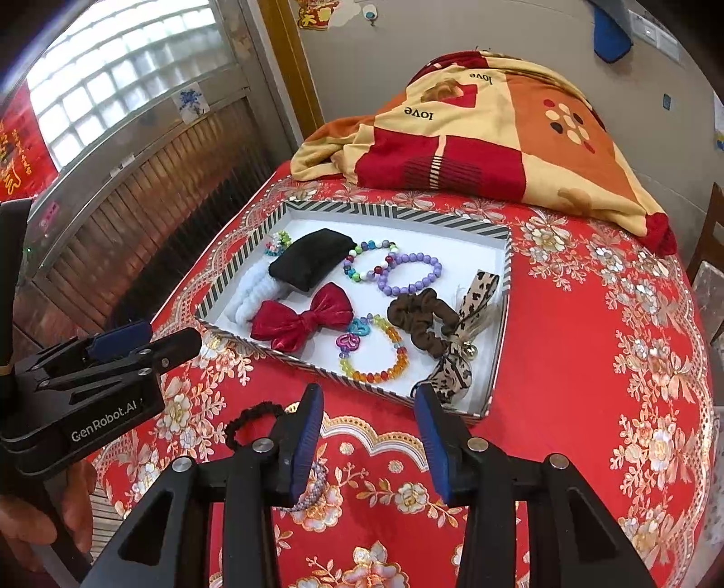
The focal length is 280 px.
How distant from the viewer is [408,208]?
32.8 cm

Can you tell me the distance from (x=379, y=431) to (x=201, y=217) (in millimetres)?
575

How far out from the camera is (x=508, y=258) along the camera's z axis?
26.3cm

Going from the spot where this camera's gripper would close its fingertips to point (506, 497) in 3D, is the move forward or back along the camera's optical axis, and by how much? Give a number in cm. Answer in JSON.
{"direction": "back", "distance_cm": 7.5}

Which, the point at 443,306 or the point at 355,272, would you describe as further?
the point at 355,272

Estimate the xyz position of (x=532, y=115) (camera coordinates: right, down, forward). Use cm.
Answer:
(32.2, -39.3, 35.1)

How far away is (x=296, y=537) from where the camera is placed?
183 mm

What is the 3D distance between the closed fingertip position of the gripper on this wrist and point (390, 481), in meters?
0.122

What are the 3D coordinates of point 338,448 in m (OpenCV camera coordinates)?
(-0.022, 0.111, 0.225)

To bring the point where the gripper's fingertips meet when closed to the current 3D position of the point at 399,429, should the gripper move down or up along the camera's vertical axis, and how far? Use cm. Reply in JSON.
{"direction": "down", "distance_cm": 5.7}

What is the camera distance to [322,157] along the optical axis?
475 millimetres

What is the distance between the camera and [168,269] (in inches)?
18.51

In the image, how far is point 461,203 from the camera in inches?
14.85

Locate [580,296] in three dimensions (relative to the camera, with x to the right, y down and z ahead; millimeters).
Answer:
(258, -30, 260)

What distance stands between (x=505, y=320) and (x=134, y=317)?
1.990 feet

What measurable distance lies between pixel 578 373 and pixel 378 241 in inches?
11.00

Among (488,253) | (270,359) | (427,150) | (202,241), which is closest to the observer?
(270,359)

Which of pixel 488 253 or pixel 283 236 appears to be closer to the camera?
pixel 488 253

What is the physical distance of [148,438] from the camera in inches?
9.96

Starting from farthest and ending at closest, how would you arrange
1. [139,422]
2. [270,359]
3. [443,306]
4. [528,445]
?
[270,359] > [443,306] > [528,445] > [139,422]

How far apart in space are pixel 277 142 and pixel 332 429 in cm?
76.0

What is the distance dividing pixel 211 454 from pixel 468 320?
0.289 metres

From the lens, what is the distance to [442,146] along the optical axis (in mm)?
381

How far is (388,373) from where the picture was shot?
24.8 cm

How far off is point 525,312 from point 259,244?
0.355 metres

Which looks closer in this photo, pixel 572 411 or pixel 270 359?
pixel 572 411

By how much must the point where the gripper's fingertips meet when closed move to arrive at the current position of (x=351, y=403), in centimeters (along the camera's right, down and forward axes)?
(-1.3, 3.8, 11.7)
